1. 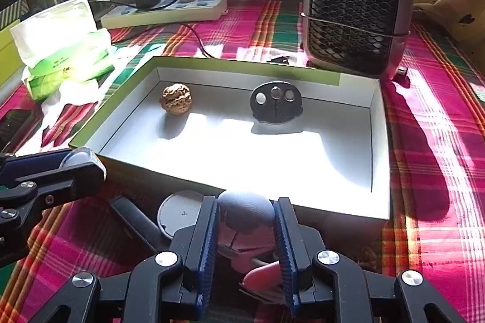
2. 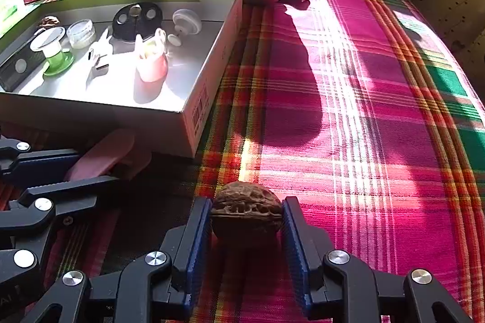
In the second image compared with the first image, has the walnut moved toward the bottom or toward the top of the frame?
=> Toward the bottom
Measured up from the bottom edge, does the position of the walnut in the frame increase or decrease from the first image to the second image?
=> Decrease
